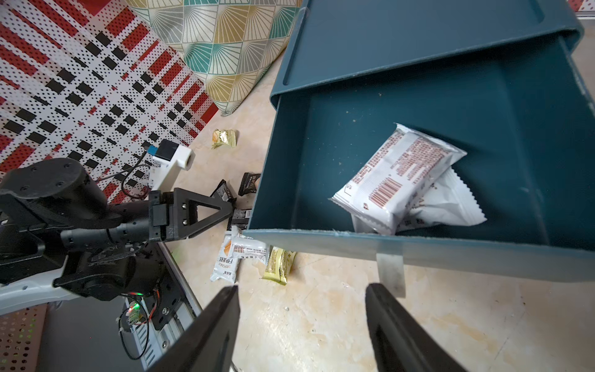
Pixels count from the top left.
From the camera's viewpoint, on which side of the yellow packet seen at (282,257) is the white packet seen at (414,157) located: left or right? Right.
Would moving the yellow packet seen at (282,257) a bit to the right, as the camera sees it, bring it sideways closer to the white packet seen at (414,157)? Yes.
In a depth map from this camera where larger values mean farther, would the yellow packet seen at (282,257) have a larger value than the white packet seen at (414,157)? Yes.
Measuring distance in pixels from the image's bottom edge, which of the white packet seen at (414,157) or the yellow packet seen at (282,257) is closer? The yellow packet.
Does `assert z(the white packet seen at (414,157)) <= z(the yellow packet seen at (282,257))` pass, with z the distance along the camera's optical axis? Yes.
